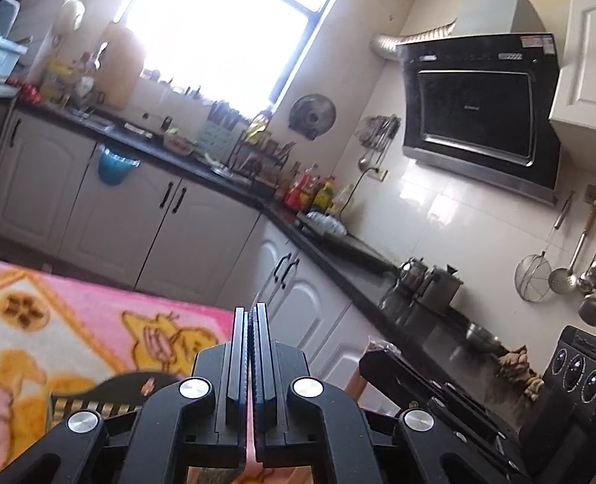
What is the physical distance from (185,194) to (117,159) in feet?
1.17

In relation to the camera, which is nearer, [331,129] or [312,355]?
[312,355]

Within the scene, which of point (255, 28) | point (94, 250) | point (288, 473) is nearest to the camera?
point (288, 473)

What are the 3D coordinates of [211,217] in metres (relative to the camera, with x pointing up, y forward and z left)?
(0.111, 1.582, 0.392)

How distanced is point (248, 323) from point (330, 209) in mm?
1878

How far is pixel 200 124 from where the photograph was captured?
1.92 meters

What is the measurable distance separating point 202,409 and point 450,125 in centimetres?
161.5

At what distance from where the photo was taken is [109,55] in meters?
1.52

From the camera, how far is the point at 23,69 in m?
1.07

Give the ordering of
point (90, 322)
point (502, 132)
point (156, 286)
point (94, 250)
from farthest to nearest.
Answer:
1. point (156, 286)
2. point (94, 250)
3. point (502, 132)
4. point (90, 322)

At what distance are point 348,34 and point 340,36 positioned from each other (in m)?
0.06

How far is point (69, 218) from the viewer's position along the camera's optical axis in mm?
1316

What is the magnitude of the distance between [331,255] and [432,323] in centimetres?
41.2

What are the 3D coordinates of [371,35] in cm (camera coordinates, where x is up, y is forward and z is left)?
(142.3, 214.2, -56.1)

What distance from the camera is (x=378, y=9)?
2102 millimetres

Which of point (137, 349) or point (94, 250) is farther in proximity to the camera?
point (94, 250)

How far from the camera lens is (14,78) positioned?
3.343ft

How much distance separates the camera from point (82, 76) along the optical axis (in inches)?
53.75

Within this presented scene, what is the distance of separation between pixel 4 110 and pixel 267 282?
1.33 meters

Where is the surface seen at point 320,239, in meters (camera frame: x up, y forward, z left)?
(0.009, 1.344, -0.086)

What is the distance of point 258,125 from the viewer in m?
2.01

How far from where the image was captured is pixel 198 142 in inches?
76.07

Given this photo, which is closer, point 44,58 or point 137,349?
point 137,349
